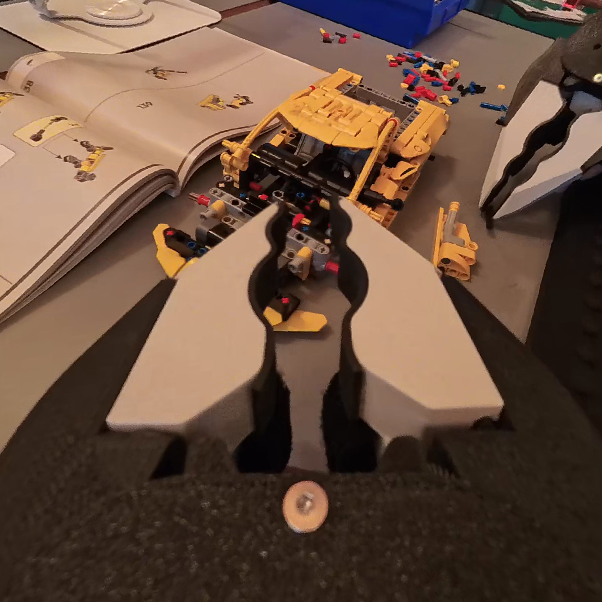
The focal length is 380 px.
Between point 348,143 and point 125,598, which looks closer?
point 125,598

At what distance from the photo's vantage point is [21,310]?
211mm

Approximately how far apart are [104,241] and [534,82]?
0.321 metres

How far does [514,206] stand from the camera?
273 millimetres

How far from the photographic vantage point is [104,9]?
0.411 meters

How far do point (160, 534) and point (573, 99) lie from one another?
35.0 cm

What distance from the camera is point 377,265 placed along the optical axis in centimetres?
9.8

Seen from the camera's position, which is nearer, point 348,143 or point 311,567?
point 311,567

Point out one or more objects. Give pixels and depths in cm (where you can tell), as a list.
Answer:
- open instruction book (5,177): 22.9 cm
- grey counter (496,256): 27.5 cm
- yellow toy car (332,147)

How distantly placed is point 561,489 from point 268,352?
0.051 meters

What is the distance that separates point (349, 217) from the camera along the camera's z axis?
118 millimetres

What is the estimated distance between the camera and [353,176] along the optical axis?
0.808 ft

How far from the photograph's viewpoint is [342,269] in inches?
4.40

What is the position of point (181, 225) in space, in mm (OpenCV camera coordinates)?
(-79, -53, 256)

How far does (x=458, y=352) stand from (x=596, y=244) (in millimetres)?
266

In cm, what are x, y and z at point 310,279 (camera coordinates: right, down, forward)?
(0.7, -1.6, 24.4)

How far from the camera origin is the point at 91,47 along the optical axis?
36.9 centimetres
